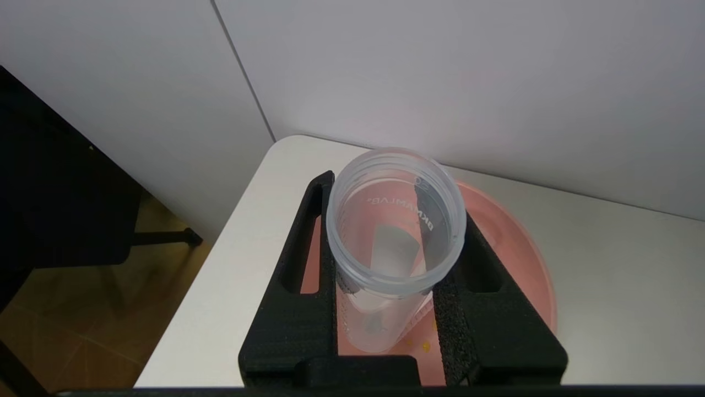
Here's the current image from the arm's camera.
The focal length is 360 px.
From the camera, how far is pixel column 231, row 140?
(A) 23.4 centimetres (B) 42.3 centimetres
-> B
From the camera, how far is pixel column 683, row 99?
(A) 192.6 centimetres (B) 90.6 centimetres (C) 42.6 centimetres (D) 20.1 centimetres
-> D
From the camera, how far is pixel column 572, row 359?
(A) 109.8 centimetres (B) 51.1 centimetres (C) 11.1 centimetres (D) 23.8 centimetres
-> D
From the camera, how far is pixel column 60, row 315?
(A) 109.2 centimetres (B) 228.7 centimetres
-> A
From the camera, how far is pixel column 579, row 363?
(A) 15.7 centimetres (B) 23.6 centimetres
-> B
From the camera, how far is pixel column 59, row 78?
(A) 7.0 centimetres (B) 12.8 centimetres (C) 43.1 centimetres (D) 23.5 centimetres
-> C
Roughly how far is pixel column 231, row 140 from pixel column 572, row 359 in the actual scene?
(A) 65.1 centimetres (B) 38.7 centimetres
-> B
Distance of pixel column 156, row 39 from the lens?
(A) 63.4 centimetres (B) 30.8 centimetres
-> B
